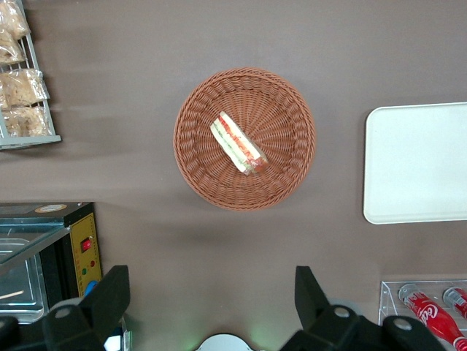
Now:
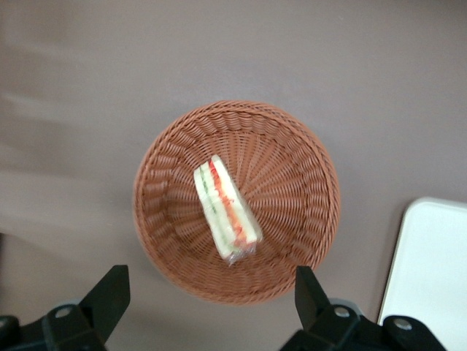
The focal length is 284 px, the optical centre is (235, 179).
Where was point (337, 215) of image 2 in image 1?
[313, 131]
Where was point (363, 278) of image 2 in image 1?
[346, 174]
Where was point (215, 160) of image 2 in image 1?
[222, 115]
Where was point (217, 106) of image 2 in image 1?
[214, 77]
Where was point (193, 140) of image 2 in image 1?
[204, 105]
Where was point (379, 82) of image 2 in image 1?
[326, 29]
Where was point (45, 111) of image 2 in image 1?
[99, 111]
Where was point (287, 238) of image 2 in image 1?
[285, 158]
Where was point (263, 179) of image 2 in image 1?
[259, 120]
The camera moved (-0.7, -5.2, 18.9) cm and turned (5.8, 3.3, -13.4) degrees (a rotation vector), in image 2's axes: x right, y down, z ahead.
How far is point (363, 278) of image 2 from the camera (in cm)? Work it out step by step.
Match in image 1: (346, 174)
Lens distortion: small
Without the rotation = (346, 174) rotated by (-5.8, -3.3, 13.4) degrees = (323, 226)
Parallax in y = 226 - 278 = -52 px
Pixels from centre = 226 - 179 = 47 px
Depth = (focal length * move down - pixels from centre * move ahead) / parallax = (284 * (-5.2) - 47 * 18.9) / (-52) = (-1476.8 - 888.3) / (-52) = -2365.1 / (-52) = 45.5 cm
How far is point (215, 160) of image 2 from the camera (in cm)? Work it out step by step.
Match in image 1: (222, 115)
Lens distortion: small
Without the rotation = (222, 115) rotated by (-5.8, -3.3, 13.4) degrees = (218, 141)
Parallax in y = 141 - 160 = -19 px
Pixels from centre = 141 - 179 = -38 px
Depth = (focal length * move down - pixels from centre * move ahead) / parallax = (284 * (-5.2) - (-38) * 18.9) / (-19) = (-1476.8 - (-718.2)) / (-19) = -758.6 / (-19) = 39.9 cm
